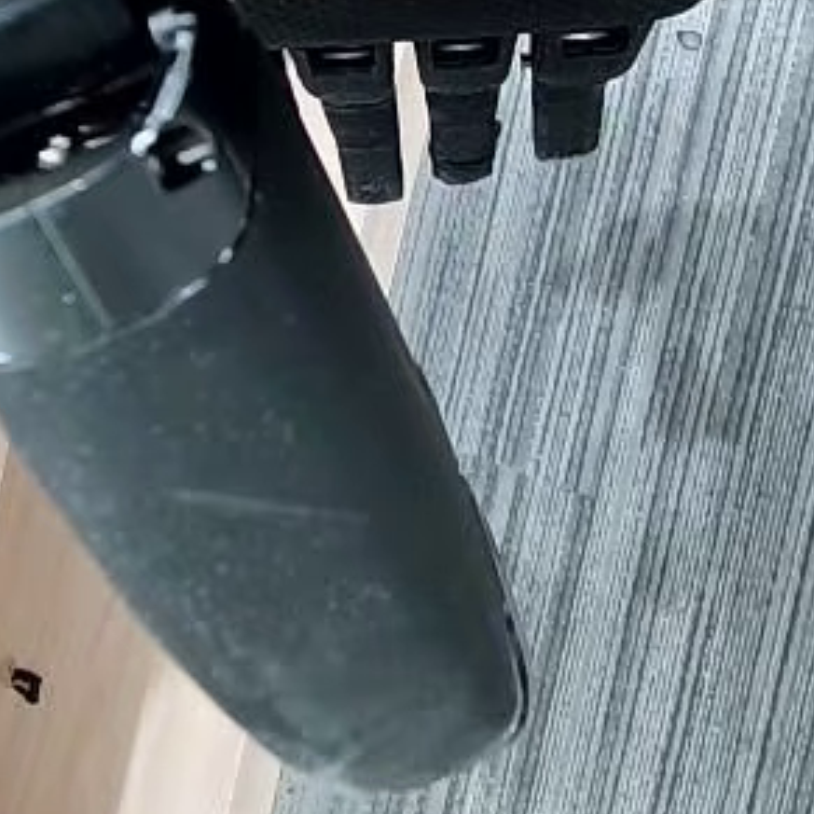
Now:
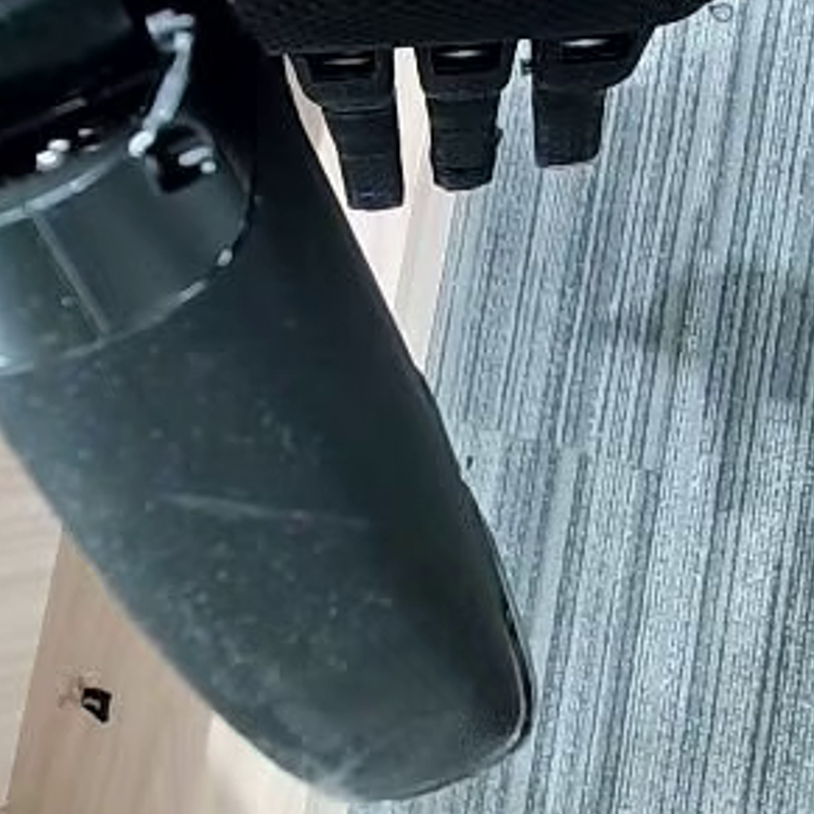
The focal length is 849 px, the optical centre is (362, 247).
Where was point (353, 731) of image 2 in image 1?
on the gripper
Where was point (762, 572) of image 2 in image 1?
[685, 601]
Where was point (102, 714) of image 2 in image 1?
[31, 696]
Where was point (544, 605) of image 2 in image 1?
hidden
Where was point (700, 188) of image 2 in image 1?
[654, 219]
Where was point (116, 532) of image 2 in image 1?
on the gripper
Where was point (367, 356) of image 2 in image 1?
on the gripper
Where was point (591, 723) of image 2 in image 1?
hidden
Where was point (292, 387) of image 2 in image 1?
on the gripper
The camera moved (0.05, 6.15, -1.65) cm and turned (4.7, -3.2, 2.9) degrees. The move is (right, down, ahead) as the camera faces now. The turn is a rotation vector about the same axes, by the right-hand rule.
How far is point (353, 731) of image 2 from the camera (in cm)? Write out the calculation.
Same point in image 1: it moves with the camera, so can't triangulate
Estimated depth: about 8.8 cm
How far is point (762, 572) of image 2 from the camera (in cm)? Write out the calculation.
Same point in image 1: (685, 601)
Lens distortion: small
Corrected for the turn = (685, 601) rotated by (-4.7, 3.2, -2.9) degrees = (775, 676)
Shift in y = 676 - 572 = 104 px
Pixels from centre = 676 - 247 = 429 px
Depth = (focal length * move down - pixels from centre * move ahead) / shift = (849 * 6.15 - 429 * (-1.65)) / 104 = (5221.35 - (-707.85)) / 104 = 5929.2 / 104 = 57.0 cm
